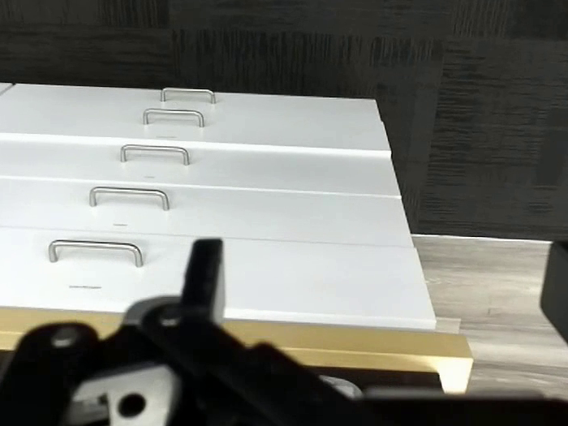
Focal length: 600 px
3D distance between pixel (269, 25) and pixel (514, 184): 71.1 cm
closer: pixel (92, 406) or pixel (31, 65): Pixel (92, 406)
farther item, pixel (183, 307) vs pixel (269, 25): Pixel (269, 25)
greater camera distance (pixel (514, 184), pixel (59, 254)): Pixel (514, 184)
pixel (154, 119) camera depth: 112.5 cm
point-to-point distance pixel (92, 406)–pixel (31, 65): 144.4 cm
